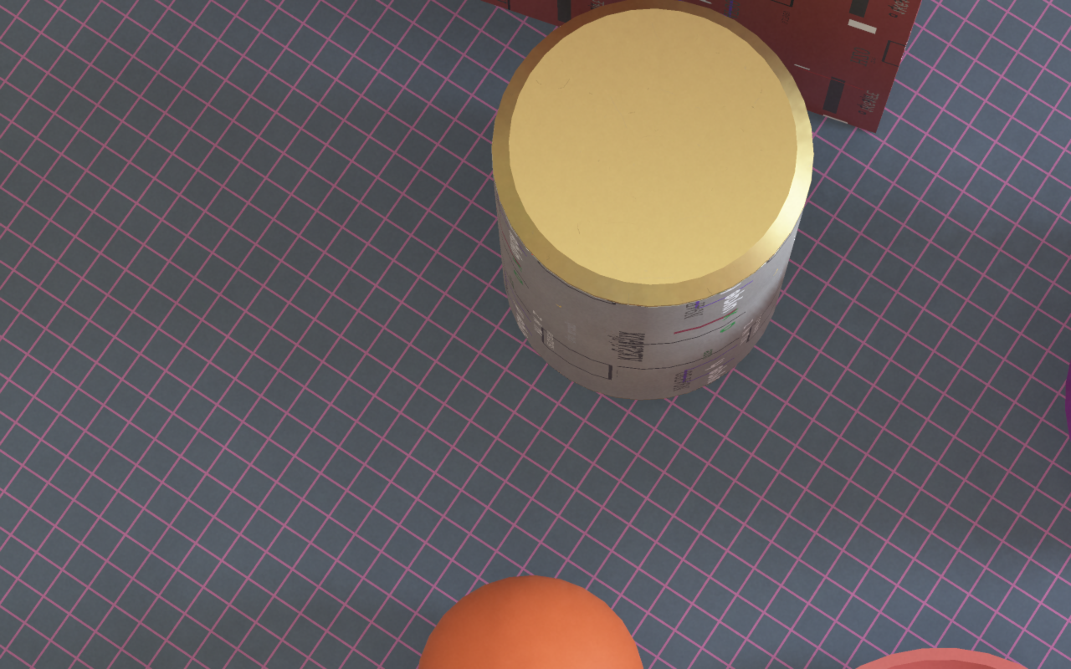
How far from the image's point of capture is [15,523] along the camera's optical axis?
0.738m

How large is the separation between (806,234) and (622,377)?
0.074 metres

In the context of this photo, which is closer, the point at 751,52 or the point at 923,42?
the point at 751,52

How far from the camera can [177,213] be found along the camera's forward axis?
29.79 inches

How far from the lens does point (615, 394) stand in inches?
28.93

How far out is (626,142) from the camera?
2.115ft

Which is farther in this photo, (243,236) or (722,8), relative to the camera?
(243,236)

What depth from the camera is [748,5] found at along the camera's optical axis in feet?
2.299

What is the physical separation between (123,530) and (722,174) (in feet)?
0.650

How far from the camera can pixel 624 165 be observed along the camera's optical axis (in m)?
0.643

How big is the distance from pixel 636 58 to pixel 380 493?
5.98 inches

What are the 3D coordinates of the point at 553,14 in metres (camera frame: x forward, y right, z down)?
(0.759, 0.005, -0.086)

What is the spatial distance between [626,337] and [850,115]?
11.8 centimetres

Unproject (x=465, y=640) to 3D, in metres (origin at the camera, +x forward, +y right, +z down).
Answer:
(0.678, -0.017, 0.074)

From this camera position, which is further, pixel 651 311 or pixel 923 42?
pixel 923 42

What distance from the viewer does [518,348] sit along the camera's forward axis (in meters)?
0.747

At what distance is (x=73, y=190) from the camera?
2.489 ft

